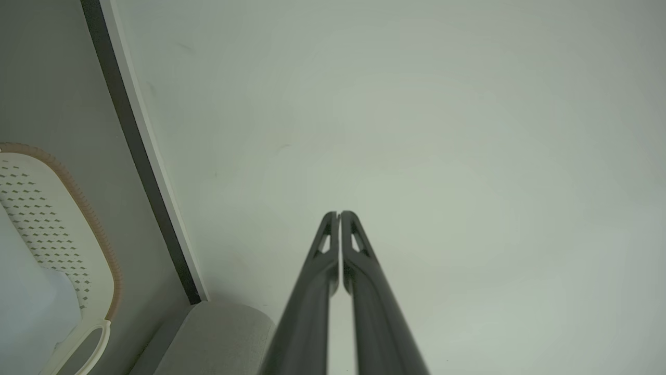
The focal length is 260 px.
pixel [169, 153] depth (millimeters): 608
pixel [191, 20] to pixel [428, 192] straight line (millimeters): 639
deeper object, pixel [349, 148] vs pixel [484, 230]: pixel [484, 230]
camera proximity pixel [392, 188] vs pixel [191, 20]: pixel [191, 20]
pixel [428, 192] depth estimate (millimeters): 648
